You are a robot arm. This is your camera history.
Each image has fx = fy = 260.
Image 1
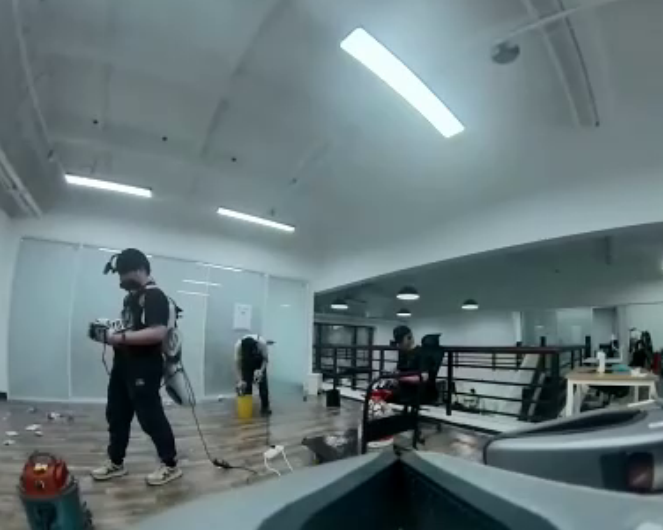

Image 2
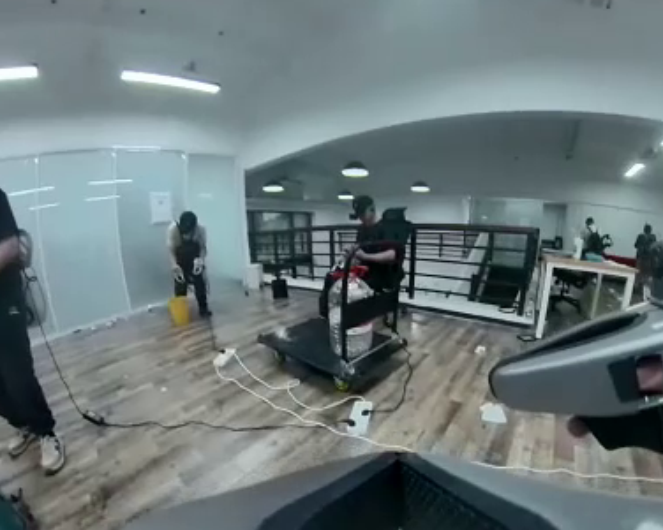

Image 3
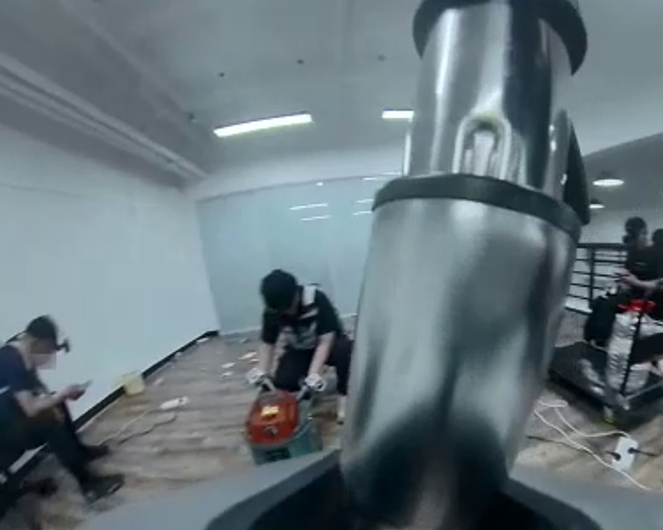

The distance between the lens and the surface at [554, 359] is 4.4 ft.
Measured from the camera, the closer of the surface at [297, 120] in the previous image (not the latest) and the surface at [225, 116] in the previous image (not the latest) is the surface at [297, 120] in the previous image (not the latest).
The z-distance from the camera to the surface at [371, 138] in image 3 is 14.9 ft.
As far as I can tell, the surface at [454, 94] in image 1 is 8.1 ft from the camera.
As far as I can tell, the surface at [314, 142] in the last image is 15.1 ft from the camera.
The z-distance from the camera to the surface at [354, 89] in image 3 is 12.7 ft.
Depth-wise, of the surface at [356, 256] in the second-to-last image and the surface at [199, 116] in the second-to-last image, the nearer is the surface at [356, 256] in the second-to-last image.
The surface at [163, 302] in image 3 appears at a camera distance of 11.8 ft.
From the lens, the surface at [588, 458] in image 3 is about 2.1 ft away.
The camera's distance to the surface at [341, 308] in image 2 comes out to 4.1 ft.
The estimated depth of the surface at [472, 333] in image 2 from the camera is 6.8 ft.
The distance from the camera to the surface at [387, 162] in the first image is 12.7 ft.
